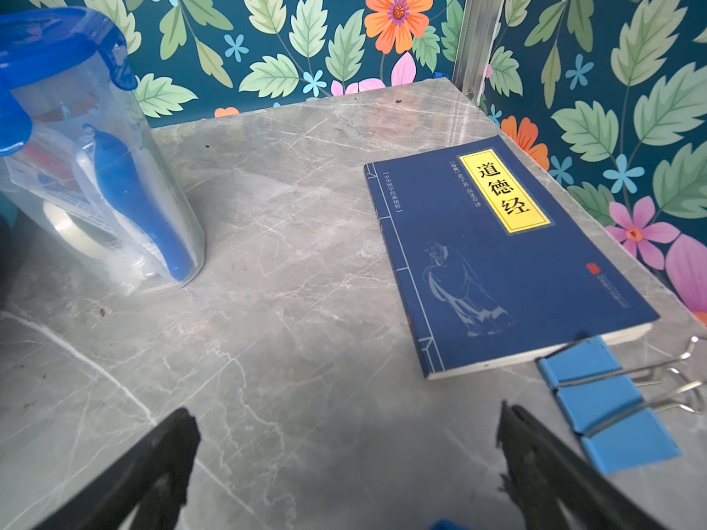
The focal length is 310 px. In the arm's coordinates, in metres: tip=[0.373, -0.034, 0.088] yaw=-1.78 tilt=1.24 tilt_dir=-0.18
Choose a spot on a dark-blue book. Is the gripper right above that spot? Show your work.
Dark-blue book: at (501, 260)
Going straight down, the gripper lands at: (351, 474)
Offset right in the image ≈ 0.104 m
Offset up in the image ≈ 0.108 m
Image right, in the arm's axes = (cos(yaw), sin(yaw)) = (cos(-1.78), sin(-1.78)) = (-0.208, -0.978)
Image up, in the arm's axes = (-sin(yaw), cos(yaw)) = (0.978, -0.208)
Move = offset right · image right + offset up · image up = 0.104 · (-0.208, -0.978) + 0.108 · (0.978, -0.208) = (0.084, -0.124) m
New position = tip + move = (0.373, -0.034) + (0.084, -0.124) = (0.457, -0.158) m
Length of the move = √(0.084² + (-0.124)²) = 0.150 m
Lined up (within 0.02 m)? 0.150 ≥ 0.02, so no
